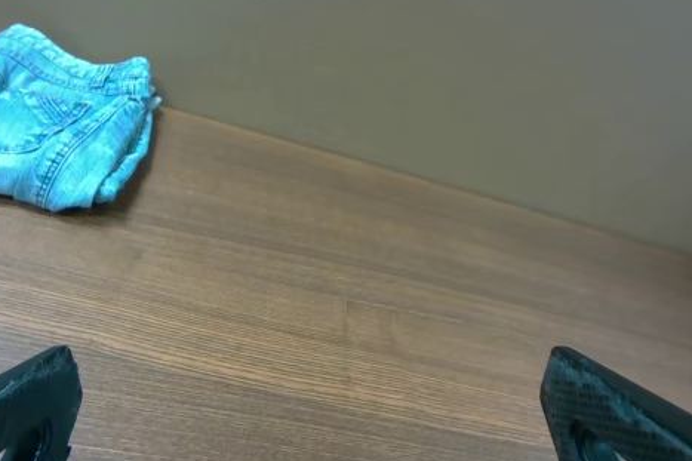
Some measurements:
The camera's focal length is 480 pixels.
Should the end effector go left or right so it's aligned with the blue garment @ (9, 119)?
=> Left
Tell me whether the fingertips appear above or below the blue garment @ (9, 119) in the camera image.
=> Below
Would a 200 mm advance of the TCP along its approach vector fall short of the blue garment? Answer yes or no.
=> Yes
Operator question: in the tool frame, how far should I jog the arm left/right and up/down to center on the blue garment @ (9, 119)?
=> Left: 273 mm, then down: 49 mm
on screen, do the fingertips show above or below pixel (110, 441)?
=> Above
